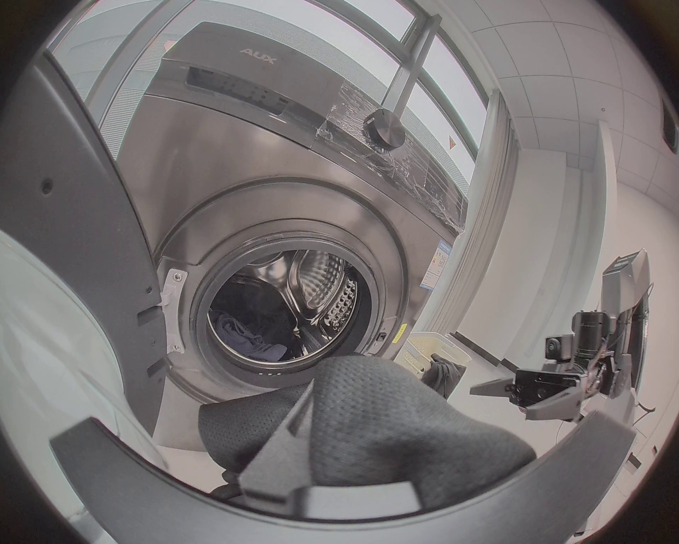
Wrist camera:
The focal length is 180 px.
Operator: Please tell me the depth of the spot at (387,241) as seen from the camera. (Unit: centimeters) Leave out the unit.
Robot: 29.7
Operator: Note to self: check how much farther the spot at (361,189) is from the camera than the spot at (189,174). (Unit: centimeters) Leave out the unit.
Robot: 9.2
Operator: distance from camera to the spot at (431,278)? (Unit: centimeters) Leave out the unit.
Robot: 38.7
